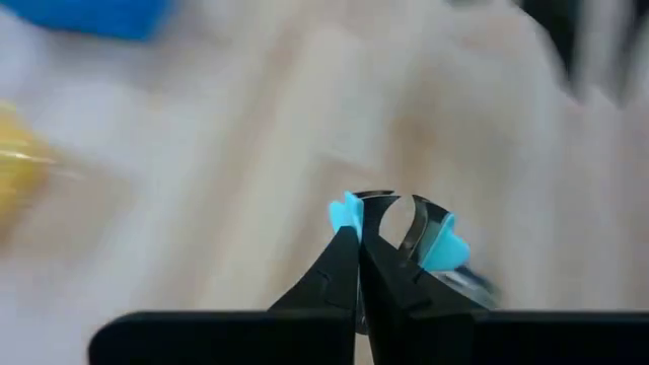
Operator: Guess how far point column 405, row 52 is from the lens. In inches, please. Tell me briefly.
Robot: In this image, the depth of point column 405, row 52 is roughly 11.7 inches.
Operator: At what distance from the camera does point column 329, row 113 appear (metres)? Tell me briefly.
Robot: In this image, the depth of point column 329, row 113 is roughly 0.274 metres.
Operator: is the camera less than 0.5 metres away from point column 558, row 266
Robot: yes
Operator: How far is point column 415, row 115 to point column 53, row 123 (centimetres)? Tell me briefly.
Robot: As the crow flies, point column 415, row 115 to point column 53, row 123 is 29.9 centimetres.
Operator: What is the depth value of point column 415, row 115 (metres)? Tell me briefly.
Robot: The estimated depth of point column 415, row 115 from the camera is 0.275 metres.
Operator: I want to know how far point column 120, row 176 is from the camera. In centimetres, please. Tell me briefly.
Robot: The distance from the camera to point column 120, row 176 is 25.1 centimetres.
